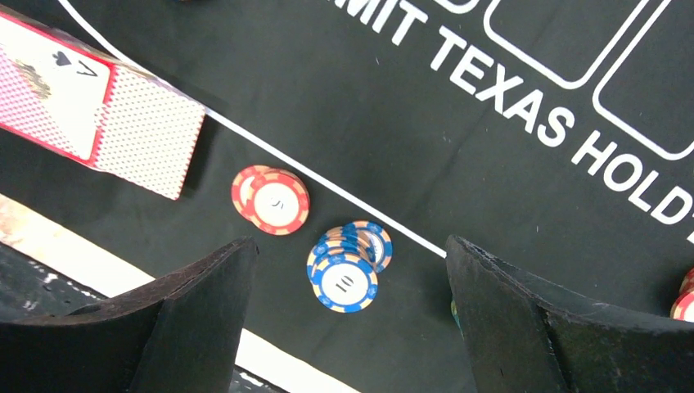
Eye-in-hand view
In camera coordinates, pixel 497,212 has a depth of 23 cm.
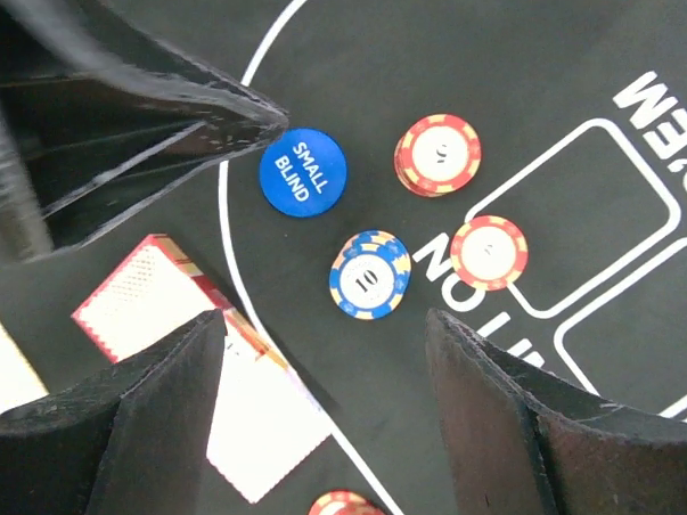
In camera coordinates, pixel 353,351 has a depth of 28 cm.
